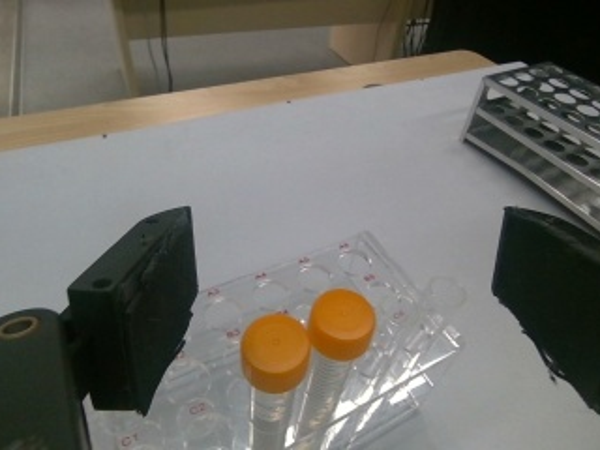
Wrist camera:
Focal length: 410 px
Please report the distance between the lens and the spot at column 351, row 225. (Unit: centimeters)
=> About 33.1 cm.
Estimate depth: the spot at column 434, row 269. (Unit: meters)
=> 0.306 m or so.
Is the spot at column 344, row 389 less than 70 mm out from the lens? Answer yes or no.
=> no
